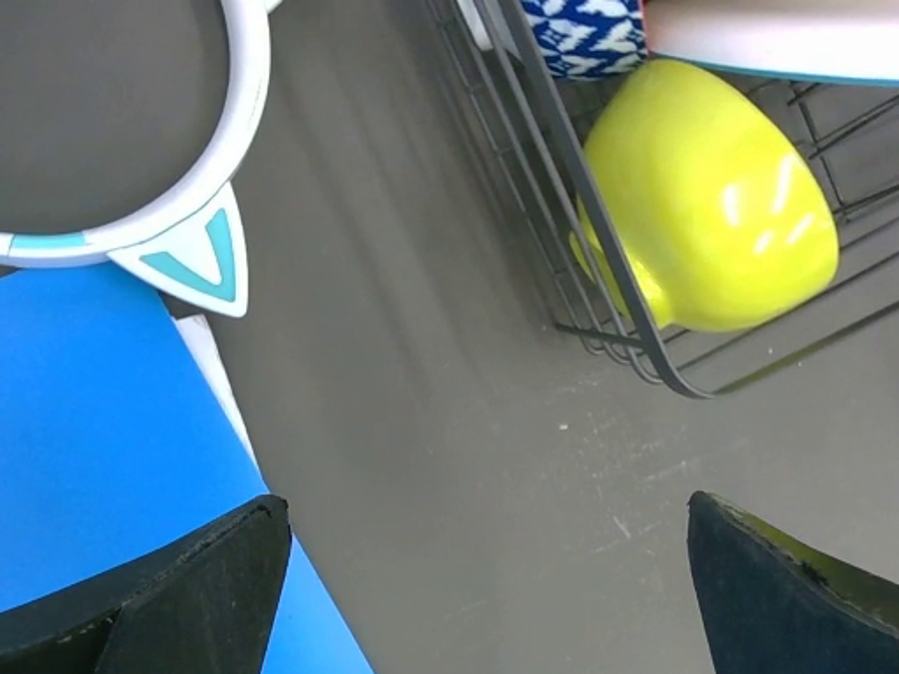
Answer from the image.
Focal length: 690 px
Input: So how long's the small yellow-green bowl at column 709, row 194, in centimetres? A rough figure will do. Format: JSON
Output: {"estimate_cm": 10}
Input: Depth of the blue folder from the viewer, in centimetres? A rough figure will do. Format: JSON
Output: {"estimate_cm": 27}
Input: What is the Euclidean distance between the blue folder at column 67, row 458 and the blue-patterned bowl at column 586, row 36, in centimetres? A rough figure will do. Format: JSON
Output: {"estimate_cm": 25}
